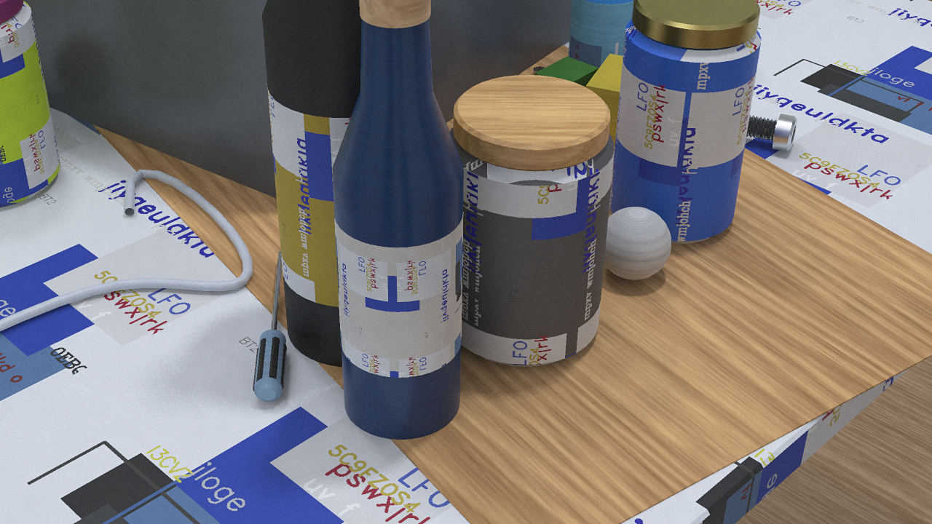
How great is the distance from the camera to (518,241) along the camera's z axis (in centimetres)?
63.4

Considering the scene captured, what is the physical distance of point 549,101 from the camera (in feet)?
2.12

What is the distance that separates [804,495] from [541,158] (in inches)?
49.68

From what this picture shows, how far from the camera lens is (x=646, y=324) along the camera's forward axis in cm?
71.8

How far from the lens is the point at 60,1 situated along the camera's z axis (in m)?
0.86

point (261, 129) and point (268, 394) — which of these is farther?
point (261, 129)

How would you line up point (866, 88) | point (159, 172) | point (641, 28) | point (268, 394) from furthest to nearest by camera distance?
point (866, 88) > point (159, 172) > point (641, 28) > point (268, 394)

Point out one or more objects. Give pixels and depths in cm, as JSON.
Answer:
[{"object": "screwdriver", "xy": [271, 353], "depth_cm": 66.8}]

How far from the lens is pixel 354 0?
57.6 centimetres

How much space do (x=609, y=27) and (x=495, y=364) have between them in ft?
1.12

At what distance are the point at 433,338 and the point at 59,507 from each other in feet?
0.63

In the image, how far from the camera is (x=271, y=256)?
30.29 inches

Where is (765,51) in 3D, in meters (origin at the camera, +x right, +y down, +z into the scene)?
(0.240, -0.169, 1.023)

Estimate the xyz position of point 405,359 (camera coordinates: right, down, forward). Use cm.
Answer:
(-2.9, 4.6, 60.8)

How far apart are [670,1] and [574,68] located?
0.582 feet

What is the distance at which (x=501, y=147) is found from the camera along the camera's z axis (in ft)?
2.01

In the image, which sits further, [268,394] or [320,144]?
[268,394]

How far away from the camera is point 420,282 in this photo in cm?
58.5
